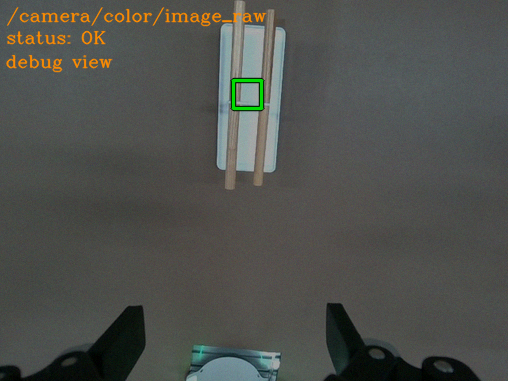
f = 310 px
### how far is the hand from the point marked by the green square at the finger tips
~16.3 inches.

